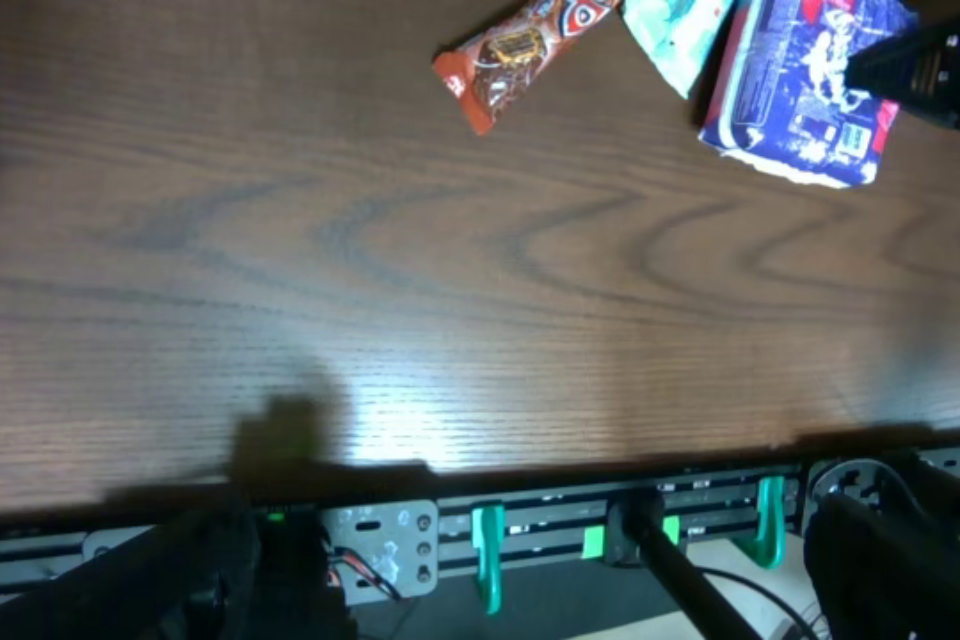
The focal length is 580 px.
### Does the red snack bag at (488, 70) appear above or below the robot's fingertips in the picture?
above

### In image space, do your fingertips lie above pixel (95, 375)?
no

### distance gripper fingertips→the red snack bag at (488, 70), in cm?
~31.6 centimetres

